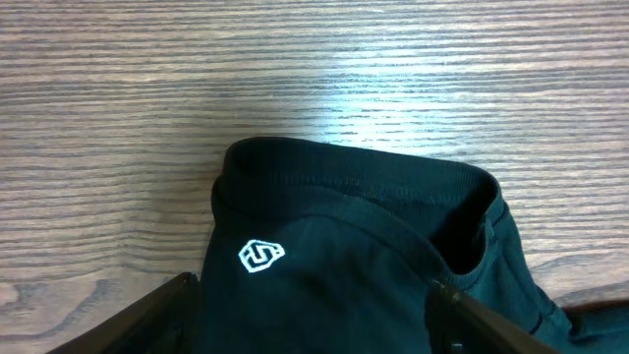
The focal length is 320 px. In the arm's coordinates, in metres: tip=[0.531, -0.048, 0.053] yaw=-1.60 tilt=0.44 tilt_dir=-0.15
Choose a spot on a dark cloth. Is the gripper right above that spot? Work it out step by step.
Dark cloth: at (385, 221)
Where the gripper would land: (307, 249)
Error right in the image ≈ 0.036 m
Error up in the image ≈ 0.013 m
Image right, in the arm's axes = (cos(yaw), sin(yaw)) = (cos(-1.60), sin(-1.60)) = (-0.029, -1.000)
Image up, in the arm's axes = (-sin(yaw), cos(yaw)) = (1.000, -0.029)
Move = error right × image right + error up × image up = 0.036 × (-0.029, -1.000) + 0.013 × (1.000, -0.029) = (0.012, -0.036) m
New position = tip + move = (0.531, -0.048) + (0.012, -0.036) = (0.543, -0.084) m
Distance to move = √(0.012² + (-0.036)²) = 0.038 m
Lined up (within 0.02 m)? 0.038 ≥ 0.02, so no
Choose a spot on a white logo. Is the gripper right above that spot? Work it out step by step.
White logo: at (260, 252)
Where the gripper would land: (307, 249)
Error right in the image ≈ -0.021 m
Error up in the image ≈ -0.001 m
Image right, in the arm's axes = (cos(yaw), sin(yaw)) = (cos(-1.60), sin(-1.60)) = (-0.029, -1.000)
Image up, in the arm's axes = (-sin(yaw), cos(yaw)) = (1.000, -0.029)
Move = error right × image right + error up × image up = -0.021 × (-0.029, -1.000) + (-0.001) × (1.000, -0.029) = (0.000, 0.021) m
New position = tip + move = (0.531, -0.048) + (0.000, 0.021) = (0.531, -0.027) m
Distance to move = √(0.000² + 0.021²) = 0.021 m
Lined up (within 0.02 m)? 0.021 ≥ 0.02, so no
